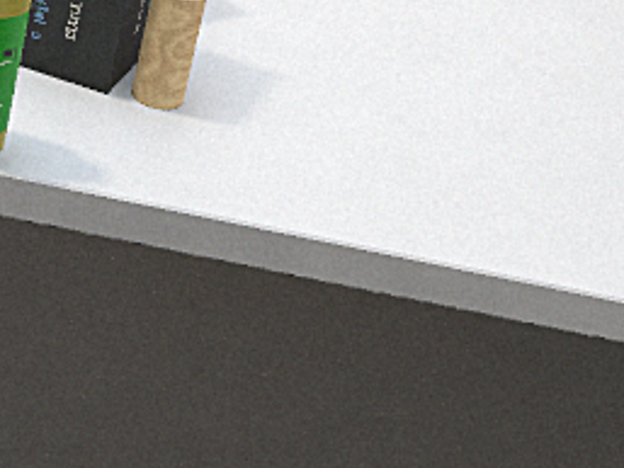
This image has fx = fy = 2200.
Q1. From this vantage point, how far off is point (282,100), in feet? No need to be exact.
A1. 5 ft

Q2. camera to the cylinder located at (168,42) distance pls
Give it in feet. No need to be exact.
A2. 5 ft

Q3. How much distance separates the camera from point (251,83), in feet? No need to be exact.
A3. 5 ft

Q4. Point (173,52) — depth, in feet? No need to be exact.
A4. 5 ft

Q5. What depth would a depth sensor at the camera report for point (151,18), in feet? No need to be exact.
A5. 5 ft

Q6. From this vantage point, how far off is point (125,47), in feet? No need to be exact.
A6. 5 ft

